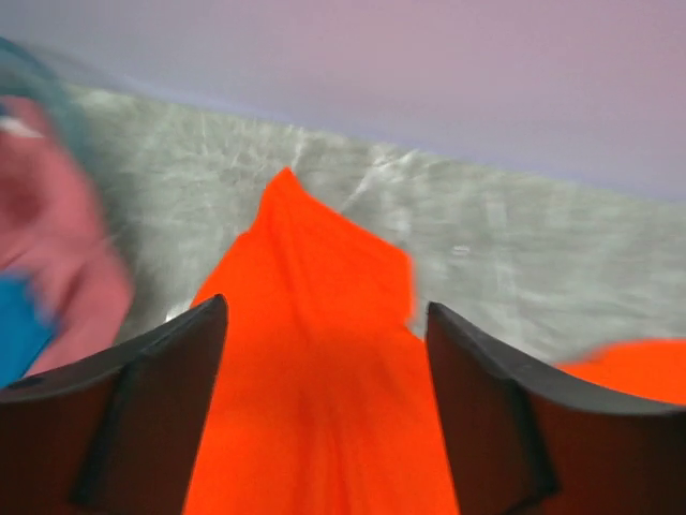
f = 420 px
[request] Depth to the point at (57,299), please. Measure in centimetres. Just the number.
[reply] 21.4
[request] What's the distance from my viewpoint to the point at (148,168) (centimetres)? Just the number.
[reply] 33.4
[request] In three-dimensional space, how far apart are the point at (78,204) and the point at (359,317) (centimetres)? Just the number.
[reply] 22.1
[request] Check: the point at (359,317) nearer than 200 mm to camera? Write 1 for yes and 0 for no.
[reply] 0
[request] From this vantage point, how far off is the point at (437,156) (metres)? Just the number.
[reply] 0.406
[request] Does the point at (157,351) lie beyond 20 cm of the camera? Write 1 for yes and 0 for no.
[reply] 0
